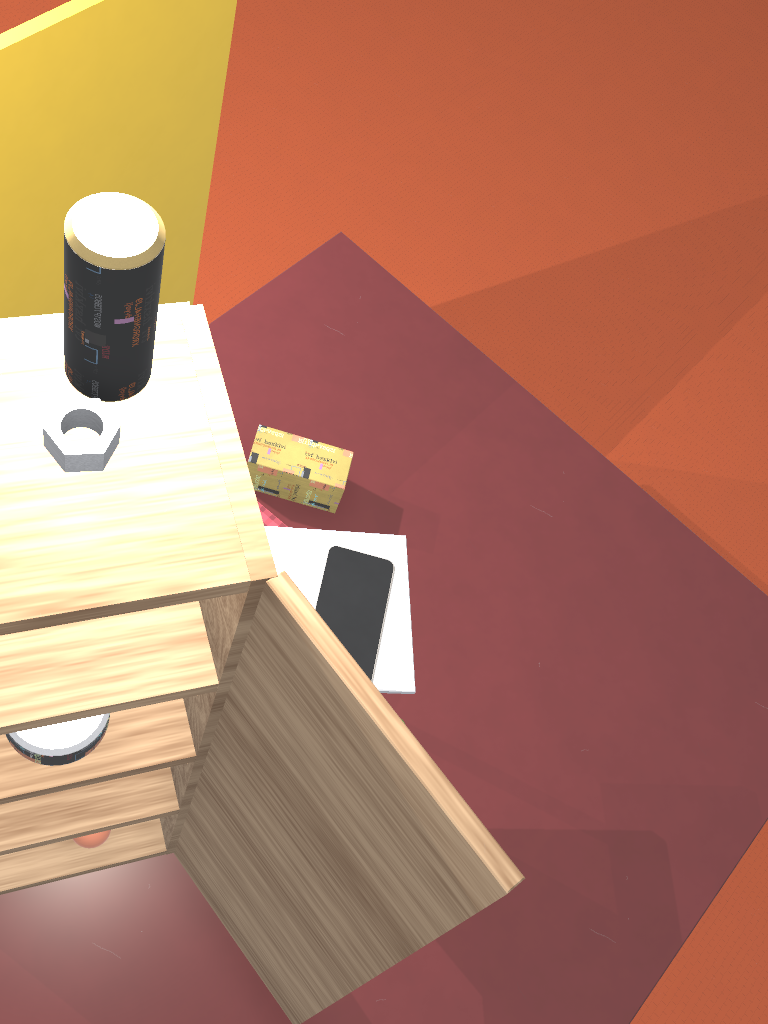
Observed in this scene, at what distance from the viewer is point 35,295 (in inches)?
70.18

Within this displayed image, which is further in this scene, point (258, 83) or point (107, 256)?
point (258, 83)

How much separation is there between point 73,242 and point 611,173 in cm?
276.5

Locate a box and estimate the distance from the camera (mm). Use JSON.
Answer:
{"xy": [298, 468], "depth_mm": 1493}

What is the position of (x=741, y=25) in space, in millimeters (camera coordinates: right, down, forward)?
(1097, -1493, 3618)

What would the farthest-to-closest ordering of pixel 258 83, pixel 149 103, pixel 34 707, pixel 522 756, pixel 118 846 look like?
pixel 258 83 → pixel 149 103 → pixel 522 756 → pixel 118 846 → pixel 34 707

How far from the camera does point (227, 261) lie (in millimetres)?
2714

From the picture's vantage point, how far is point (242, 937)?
48.20 inches

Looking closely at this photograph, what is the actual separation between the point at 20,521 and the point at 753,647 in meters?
1.178

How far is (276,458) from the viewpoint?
1.492 m

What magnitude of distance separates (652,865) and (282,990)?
48.3cm

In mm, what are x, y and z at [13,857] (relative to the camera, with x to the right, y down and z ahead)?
(-390, 363, 1240)

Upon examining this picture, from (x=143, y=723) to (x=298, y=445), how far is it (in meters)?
0.590

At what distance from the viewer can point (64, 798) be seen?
111.3cm

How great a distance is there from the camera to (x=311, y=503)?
1538 millimetres

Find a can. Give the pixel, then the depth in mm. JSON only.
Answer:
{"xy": [111, 294], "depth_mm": 635}

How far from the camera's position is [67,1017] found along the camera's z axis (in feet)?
3.922

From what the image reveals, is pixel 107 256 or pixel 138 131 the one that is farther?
pixel 138 131

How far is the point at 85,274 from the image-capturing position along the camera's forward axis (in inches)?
24.64
